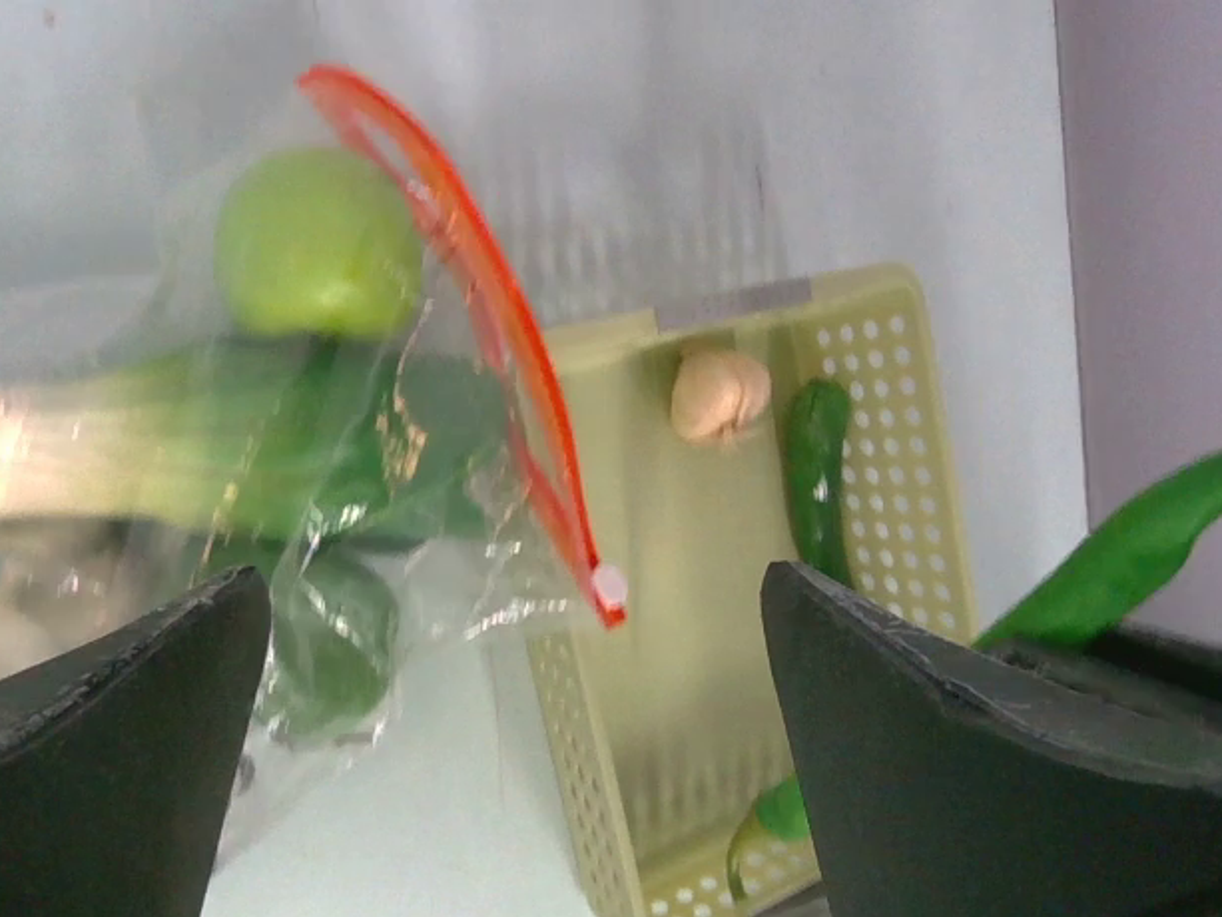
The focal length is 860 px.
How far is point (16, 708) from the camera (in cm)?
8.6
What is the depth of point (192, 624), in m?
0.117
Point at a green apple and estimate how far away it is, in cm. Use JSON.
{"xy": [319, 240], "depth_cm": 29.6}
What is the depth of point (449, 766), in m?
0.403
